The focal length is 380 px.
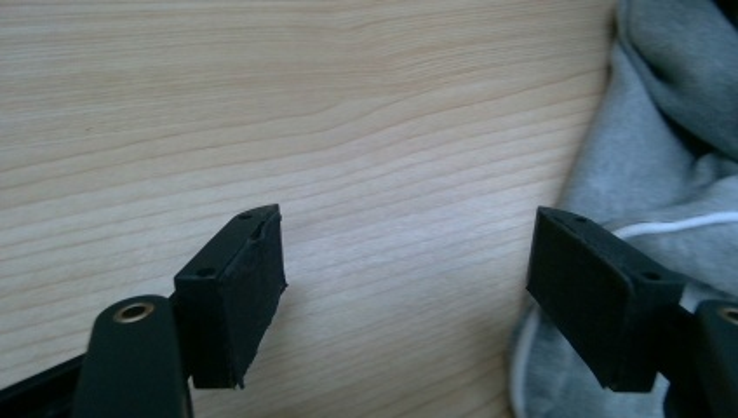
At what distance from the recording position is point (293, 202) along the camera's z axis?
12.8 cm

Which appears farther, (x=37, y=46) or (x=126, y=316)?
(x=37, y=46)

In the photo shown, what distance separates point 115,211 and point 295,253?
6.0 cm

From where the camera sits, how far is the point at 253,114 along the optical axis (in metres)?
0.147

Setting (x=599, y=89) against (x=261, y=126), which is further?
(x=599, y=89)

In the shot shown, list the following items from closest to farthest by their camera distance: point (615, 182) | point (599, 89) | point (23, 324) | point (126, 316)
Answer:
point (126, 316)
point (23, 324)
point (615, 182)
point (599, 89)

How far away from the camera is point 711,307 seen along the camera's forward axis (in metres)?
0.061

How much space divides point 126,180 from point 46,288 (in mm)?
39

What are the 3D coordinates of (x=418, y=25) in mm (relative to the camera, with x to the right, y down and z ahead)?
(24, -91, 186)

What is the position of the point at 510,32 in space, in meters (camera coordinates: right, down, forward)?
(0.072, -0.090, 0.190)

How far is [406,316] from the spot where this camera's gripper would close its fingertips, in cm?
2.4

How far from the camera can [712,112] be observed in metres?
0.141

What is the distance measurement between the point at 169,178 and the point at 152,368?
3.62 inches

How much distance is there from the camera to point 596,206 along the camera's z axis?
0.405 feet

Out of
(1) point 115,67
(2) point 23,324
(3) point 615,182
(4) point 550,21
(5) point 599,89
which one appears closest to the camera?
(2) point 23,324

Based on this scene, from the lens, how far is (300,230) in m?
0.123

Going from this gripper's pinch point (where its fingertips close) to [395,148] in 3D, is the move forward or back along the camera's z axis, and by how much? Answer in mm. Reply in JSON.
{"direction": "forward", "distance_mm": 30}

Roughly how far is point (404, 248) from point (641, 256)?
0.217 ft

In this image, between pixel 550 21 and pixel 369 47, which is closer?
pixel 369 47

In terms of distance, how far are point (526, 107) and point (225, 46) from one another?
0.134 metres

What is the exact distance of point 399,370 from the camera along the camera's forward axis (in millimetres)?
104

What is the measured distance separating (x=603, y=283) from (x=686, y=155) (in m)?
0.121

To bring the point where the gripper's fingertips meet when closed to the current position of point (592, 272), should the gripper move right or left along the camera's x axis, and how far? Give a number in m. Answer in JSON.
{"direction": "right", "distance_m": 0.033}

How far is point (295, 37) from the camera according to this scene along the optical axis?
173mm

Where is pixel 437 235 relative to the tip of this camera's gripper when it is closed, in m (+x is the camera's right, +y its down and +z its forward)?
(0.013, 0.001, 0.013)

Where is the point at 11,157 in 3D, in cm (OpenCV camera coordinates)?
(-12.1, -1.8, 12.7)

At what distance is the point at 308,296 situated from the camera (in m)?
0.112
